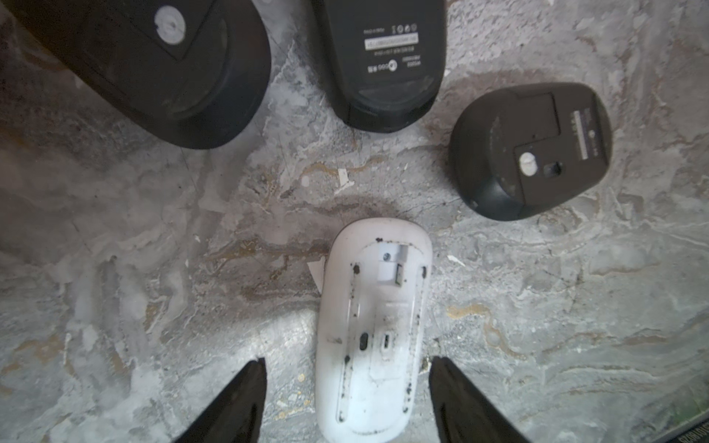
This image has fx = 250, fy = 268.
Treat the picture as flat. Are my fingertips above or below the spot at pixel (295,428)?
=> In the picture, the fingertips are above the spot at pixel (295,428).
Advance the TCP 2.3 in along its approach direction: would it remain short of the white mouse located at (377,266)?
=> No.
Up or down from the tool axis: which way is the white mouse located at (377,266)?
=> Move up.
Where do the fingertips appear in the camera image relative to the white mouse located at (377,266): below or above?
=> In the camera image, the fingertips are below the white mouse located at (377,266).
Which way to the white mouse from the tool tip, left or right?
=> My answer: right.
